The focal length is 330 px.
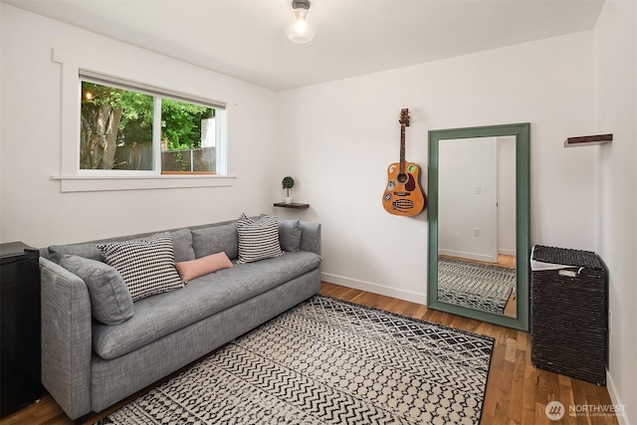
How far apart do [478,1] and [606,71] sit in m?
0.92

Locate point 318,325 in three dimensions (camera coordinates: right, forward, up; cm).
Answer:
(0, 280, -96)

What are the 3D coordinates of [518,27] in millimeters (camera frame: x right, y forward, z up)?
(1452, 2420, 1347)

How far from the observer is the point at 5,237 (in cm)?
217

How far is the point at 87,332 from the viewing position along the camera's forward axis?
66.9 inches

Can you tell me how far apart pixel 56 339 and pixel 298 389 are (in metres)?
1.33

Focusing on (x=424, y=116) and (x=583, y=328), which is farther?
(x=424, y=116)

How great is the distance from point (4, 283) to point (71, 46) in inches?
67.5

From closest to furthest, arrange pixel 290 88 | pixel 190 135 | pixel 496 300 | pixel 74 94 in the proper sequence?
pixel 74 94 < pixel 496 300 < pixel 190 135 < pixel 290 88

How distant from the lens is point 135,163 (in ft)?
9.75

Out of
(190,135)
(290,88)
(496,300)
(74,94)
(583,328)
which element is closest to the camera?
(583,328)

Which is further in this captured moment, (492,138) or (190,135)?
(190,135)

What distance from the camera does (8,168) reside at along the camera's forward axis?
2.17 metres

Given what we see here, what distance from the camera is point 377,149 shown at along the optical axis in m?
3.48

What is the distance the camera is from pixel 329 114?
3.80 meters

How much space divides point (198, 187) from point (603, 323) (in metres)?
3.36

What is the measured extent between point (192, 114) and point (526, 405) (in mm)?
3577

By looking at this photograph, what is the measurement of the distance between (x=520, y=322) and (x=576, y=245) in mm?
757

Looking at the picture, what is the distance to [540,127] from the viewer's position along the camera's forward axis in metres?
2.65

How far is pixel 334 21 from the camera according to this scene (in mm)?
2324

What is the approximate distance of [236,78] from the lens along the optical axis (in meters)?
3.68

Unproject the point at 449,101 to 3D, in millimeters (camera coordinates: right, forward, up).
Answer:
(1197, 3043, 1020)

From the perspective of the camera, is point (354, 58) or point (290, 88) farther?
point (290, 88)
